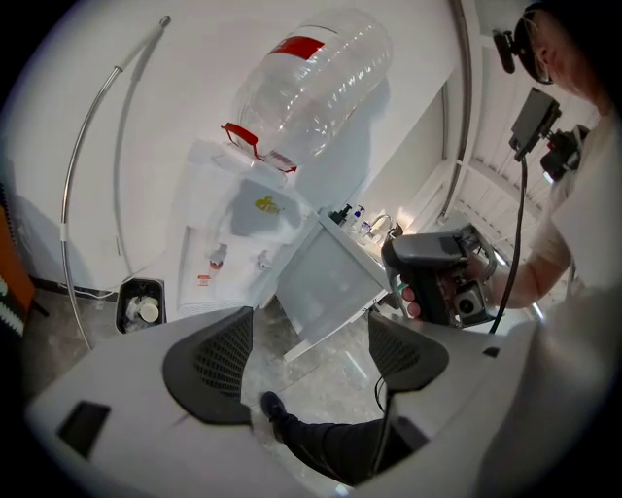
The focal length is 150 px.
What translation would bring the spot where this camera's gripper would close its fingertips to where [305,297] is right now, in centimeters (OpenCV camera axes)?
(-4.6, 23.0, 66.8)

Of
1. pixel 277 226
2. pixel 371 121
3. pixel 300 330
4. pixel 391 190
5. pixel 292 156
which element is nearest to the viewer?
pixel 277 226

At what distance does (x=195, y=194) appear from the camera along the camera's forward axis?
168mm

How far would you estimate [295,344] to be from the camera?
0.909 metres

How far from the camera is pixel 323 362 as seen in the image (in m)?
0.899

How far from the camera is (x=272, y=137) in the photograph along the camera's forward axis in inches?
12.91

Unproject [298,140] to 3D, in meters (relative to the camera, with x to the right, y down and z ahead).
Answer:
(-0.034, -0.263, 0.321)

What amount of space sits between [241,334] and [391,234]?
194.4 centimetres

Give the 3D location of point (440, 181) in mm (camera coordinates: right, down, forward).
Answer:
(2019, -1013, 1770)

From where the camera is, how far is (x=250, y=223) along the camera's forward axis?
25.5 centimetres

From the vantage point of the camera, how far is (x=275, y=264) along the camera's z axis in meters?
0.407

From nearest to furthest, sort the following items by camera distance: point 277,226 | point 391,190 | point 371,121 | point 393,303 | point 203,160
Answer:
point 203,160 < point 277,226 < point 371,121 < point 391,190 < point 393,303

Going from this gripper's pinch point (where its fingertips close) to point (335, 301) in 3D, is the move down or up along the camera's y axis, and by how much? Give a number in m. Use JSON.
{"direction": "down", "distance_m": 0.205}

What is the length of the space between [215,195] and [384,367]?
26.3 centimetres

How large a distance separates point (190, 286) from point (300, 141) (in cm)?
45.3

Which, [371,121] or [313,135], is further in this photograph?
[371,121]

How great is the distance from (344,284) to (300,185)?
472 mm

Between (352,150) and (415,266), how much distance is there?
674 millimetres

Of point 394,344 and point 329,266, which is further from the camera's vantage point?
point 329,266

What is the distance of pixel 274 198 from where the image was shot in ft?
0.819

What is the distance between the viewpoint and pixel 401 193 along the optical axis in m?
1.559

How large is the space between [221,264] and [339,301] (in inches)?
20.96

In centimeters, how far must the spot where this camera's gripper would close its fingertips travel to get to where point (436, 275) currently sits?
12.4

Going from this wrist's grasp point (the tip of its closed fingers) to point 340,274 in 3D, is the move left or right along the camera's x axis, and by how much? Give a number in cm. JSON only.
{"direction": "right", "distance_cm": 12.1}

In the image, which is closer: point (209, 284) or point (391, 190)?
point (209, 284)

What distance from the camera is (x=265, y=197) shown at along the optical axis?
0.785 feet

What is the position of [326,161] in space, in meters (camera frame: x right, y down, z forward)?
(0.057, -0.355, 0.573)
